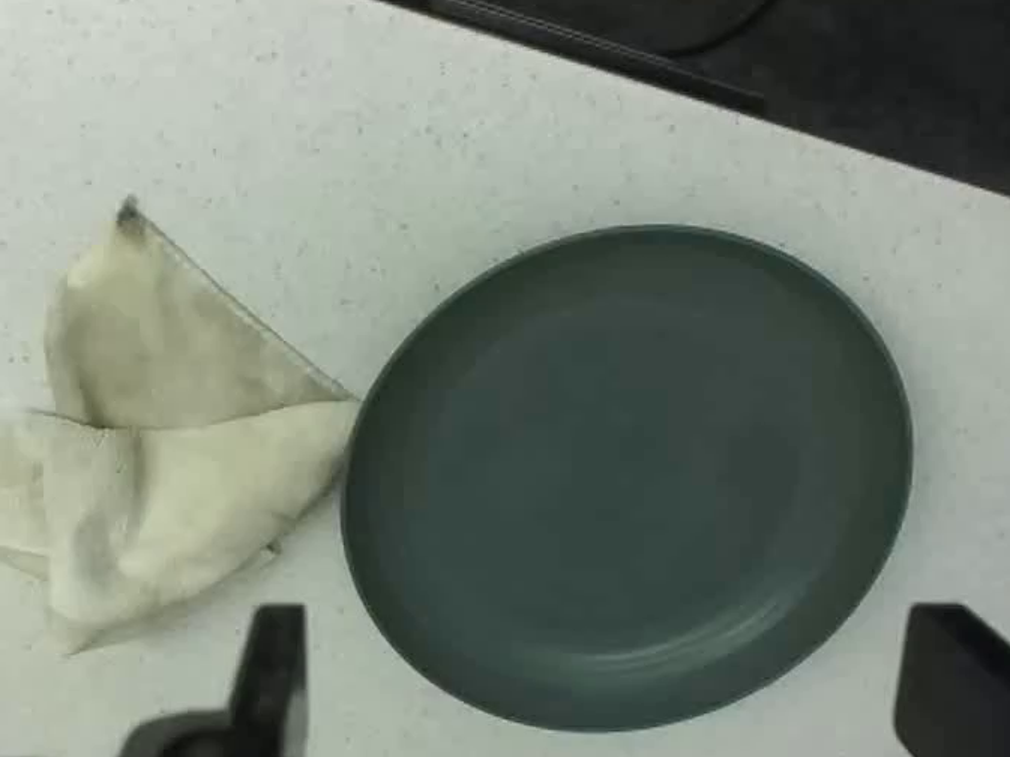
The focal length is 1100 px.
Could you estimate how far the dark green round plate at [629, 461] is from the camera, in meters? Roughly is fine. Use a full sentence. Answer: The dark green round plate at [629, 461] has a depth from the camera of 0.51m.
Compared to 0.2m, is the dark green round plate at [629, 461] wider? Answer: Yes
Give me the range from the camera to the beige-grey cloth at [129, 494]. [meters] Roughly is fine. Use a full sentence. Answer: Relative to the camera, the beige-grey cloth at [129, 494] sits at a depth of 0.49m.
I need the actual distance from the beige-grey cloth at [129, 494] to the dark green round plate at [629, 461], not the on-screen one. [meters] Roughly is fine. Use a full sentence. Answer: The dark green round plate at [629, 461] lies at a distance from the beige-grey cloth at [129, 494] of about 0.23m.
